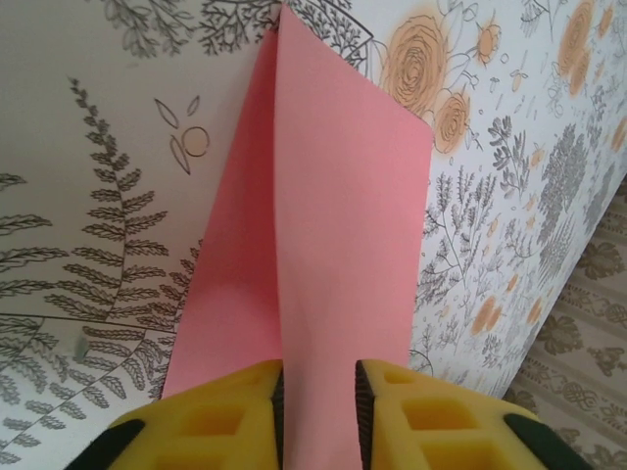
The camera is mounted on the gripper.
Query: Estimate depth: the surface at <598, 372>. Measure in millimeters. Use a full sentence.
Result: The surface at <598, 372> lies at roughly 579 mm from the camera.
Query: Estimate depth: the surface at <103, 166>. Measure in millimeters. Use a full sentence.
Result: The surface at <103, 166> lies at roughly 82 mm from the camera.
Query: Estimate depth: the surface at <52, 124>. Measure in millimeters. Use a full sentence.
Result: The surface at <52, 124> lies at roughly 73 mm from the camera.
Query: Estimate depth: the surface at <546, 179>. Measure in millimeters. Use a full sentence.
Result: The surface at <546, 179> lies at roughly 315 mm from the camera.
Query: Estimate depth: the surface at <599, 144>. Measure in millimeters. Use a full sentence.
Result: The surface at <599, 144> lies at roughly 403 mm from the camera.
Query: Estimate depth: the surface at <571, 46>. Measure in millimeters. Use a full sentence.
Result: The surface at <571, 46> lies at roughly 243 mm from the camera.
